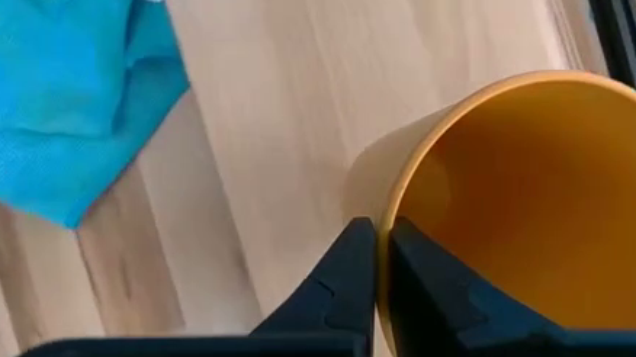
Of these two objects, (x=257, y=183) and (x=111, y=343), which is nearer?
(x=111, y=343)

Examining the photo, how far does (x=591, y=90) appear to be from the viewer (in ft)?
0.34

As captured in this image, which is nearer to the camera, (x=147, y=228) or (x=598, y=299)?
(x=598, y=299)

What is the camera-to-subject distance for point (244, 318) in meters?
0.29

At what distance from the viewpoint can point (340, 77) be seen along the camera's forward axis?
0.25 meters

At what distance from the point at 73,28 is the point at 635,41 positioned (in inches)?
13.99

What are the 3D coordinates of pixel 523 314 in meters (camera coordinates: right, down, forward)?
(0.028, 0.019, 0.063)

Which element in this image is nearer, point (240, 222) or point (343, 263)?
point (343, 263)

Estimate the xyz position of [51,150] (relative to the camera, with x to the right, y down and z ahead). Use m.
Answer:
(-0.148, -0.016, 0.267)

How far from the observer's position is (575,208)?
0.463 feet

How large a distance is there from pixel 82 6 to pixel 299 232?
173mm

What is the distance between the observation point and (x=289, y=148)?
249mm

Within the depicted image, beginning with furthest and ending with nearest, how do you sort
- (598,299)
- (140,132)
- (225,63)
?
(140,132) > (225,63) > (598,299)

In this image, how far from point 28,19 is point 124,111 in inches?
2.75

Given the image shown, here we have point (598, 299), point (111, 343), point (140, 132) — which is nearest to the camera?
point (111, 343)

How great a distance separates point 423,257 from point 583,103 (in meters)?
0.06

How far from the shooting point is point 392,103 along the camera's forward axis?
25.7cm

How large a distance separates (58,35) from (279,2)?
0.12 m

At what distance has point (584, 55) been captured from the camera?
1.024 ft

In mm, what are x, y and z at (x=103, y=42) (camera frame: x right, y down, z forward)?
(-119, -76, 263)

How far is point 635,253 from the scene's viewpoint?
0.12 metres

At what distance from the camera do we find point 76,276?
0.916ft

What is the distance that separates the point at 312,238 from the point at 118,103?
134 millimetres
